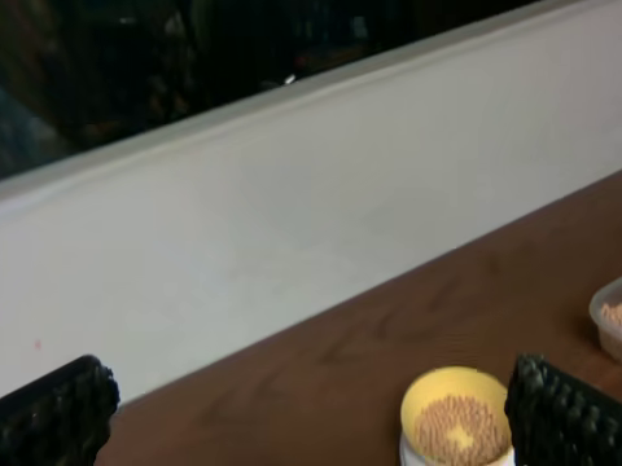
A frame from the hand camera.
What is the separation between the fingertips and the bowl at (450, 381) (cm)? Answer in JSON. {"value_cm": 44.2}
